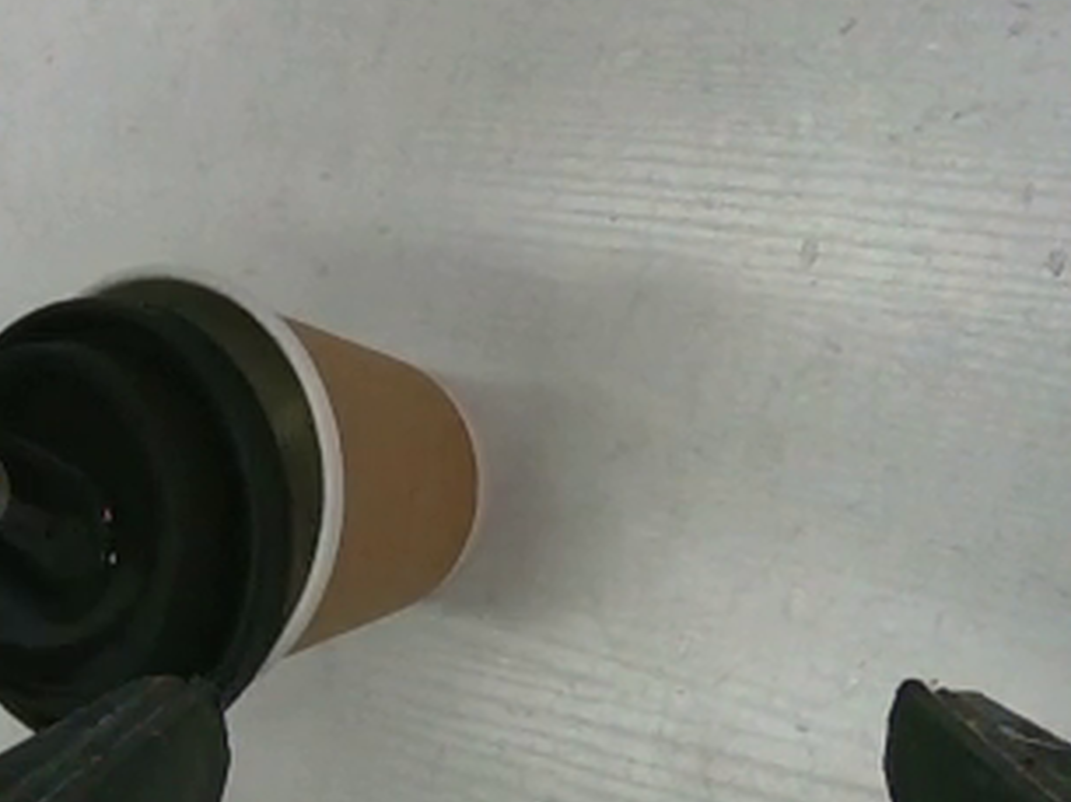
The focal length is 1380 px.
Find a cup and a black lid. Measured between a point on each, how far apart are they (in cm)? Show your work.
Cup: at (278, 478), depth ≈ 25.1 cm
Black lid: at (117, 415), depth ≈ 24.8 cm
Difference in the image plane ≈ 3.1 cm
Depth difference = 25.1 - 24.8 = 0.3 cm
Straight-line distance = √(difference in the image plane² + depth difference²) = √(3.1² + 0.3²) = 3.1 cm
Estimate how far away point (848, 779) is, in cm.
30.8
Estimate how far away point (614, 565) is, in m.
0.331
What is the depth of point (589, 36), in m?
0.334
